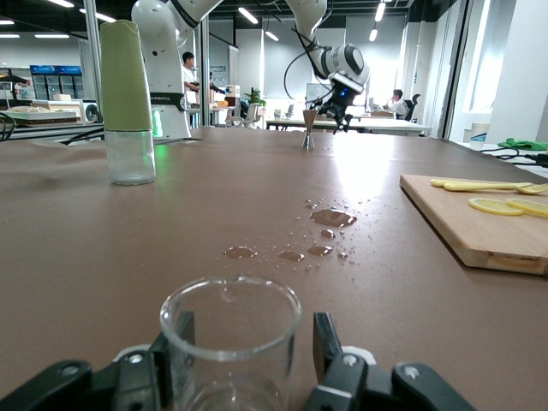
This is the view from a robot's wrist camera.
What's the image-vertical offset of the spill at pixel <334, 217> from the gripper's line in the wrist camera? Answer: 1.9 centimeters up
Estimate how far the spill at pixel <334, 217> sits to the left or right of the gripper tips. Answer: 8.4 centimeters to the right
How far ahead of the fingertips, in the direction they point, is the spill at pixel <334, 217>? Answer: approx. 24.3 centimeters
